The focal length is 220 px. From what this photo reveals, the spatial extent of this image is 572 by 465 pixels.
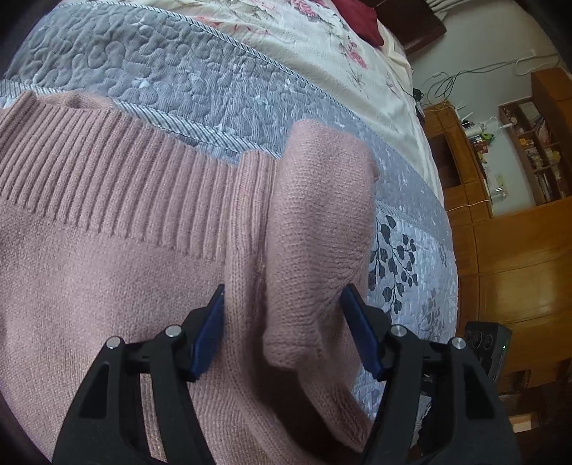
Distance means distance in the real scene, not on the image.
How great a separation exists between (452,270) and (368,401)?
0.527 m

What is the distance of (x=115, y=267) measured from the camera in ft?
0.270

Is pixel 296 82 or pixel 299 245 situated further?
pixel 296 82

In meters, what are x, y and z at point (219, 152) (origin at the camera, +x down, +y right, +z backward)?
(-0.074, -0.060, -0.179)

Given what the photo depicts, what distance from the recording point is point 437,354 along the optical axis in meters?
0.061

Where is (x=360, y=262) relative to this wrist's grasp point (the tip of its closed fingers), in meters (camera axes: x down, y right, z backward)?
(-0.018, 0.046, -0.002)

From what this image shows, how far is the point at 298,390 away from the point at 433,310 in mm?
413

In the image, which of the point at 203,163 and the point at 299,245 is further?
the point at 203,163

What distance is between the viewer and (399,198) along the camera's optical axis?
34.5 centimetres

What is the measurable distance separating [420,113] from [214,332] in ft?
6.208

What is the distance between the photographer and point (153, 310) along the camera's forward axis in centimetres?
8.9

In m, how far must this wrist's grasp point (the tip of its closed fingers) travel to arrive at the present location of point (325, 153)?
0.092

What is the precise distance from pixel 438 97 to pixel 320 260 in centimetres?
229.8

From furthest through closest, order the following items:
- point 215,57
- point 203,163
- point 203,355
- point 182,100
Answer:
point 215,57 > point 182,100 > point 203,163 > point 203,355

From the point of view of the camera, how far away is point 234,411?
88 mm

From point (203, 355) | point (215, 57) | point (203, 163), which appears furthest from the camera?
point (215, 57)

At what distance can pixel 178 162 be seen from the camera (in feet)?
0.391

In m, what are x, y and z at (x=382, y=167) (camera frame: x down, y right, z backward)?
(-0.112, 0.157, -0.327)

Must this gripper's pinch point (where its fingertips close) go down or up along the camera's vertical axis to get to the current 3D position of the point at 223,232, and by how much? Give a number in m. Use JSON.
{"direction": "up", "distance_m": 0.037}

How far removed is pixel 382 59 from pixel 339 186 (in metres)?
0.980

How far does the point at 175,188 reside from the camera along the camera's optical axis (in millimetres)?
116

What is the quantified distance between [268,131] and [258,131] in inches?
0.49

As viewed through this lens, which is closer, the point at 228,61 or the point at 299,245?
the point at 299,245

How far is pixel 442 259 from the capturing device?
0.459 meters

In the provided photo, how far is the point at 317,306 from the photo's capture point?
0.103m

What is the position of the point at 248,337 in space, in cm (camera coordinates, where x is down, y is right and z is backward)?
(5.2, -2.0, -10.3)

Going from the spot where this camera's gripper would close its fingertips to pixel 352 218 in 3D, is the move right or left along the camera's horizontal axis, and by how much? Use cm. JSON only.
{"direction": "right", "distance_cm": 4.1}
